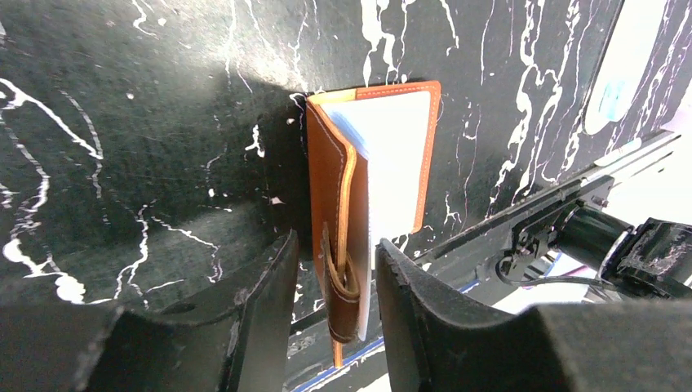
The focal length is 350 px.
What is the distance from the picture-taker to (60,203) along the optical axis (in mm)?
134

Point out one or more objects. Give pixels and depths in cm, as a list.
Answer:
- card holder (392, 156): 21.6 cm

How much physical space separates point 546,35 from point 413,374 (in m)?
0.275

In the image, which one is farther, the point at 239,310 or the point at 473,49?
the point at 473,49

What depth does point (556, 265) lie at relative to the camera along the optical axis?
0.478m

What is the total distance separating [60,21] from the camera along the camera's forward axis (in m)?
0.112

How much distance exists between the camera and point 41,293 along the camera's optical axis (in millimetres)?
144

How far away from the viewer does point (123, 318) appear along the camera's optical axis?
3.5cm

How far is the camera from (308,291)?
0.233 metres

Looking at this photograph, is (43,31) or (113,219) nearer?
(43,31)

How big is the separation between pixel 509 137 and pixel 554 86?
0.190ft

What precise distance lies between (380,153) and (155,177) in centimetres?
12.1

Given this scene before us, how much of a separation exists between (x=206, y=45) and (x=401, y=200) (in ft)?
0.496

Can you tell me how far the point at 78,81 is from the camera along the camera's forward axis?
0.120 metres

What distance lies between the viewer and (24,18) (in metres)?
0.107

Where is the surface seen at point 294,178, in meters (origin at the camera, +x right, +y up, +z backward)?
(-0.024, 0.011, -0.187)

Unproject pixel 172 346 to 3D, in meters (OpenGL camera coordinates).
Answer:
(-0.022, -0.019, -0.045)

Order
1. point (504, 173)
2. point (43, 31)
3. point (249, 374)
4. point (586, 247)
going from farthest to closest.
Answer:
point (586, 247), point (504, 173), point (43, 31), point (249, 374)
